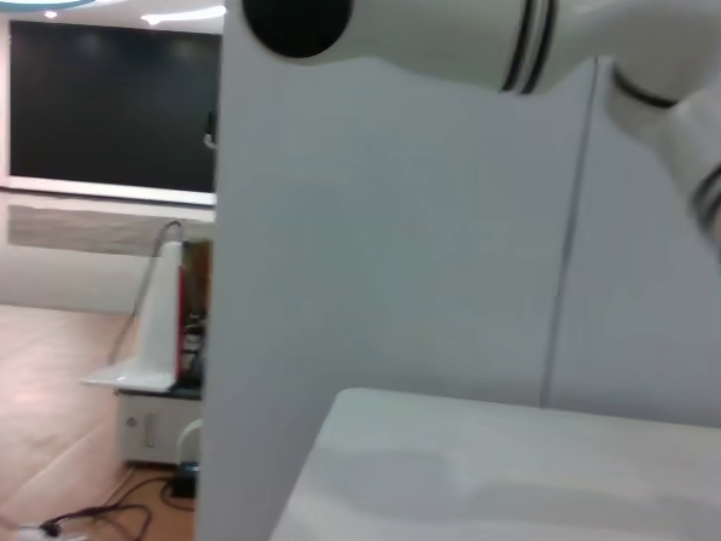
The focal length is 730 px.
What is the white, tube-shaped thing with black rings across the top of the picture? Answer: It looks like part of a robot arm.
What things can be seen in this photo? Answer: There is a white robot arm, a white tabletop, pale grey panels, a large dark screen, some equipment and cables on the floor.
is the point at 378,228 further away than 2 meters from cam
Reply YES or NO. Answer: NO
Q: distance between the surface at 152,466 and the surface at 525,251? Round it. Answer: approx. 1.6 meters
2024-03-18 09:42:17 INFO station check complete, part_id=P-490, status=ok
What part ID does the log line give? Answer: P-490
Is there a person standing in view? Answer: No, nobody is visible in the photo.
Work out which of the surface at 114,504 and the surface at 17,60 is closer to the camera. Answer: the surface at 114,504
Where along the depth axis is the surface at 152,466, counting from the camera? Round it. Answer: approx. 2.1 meters
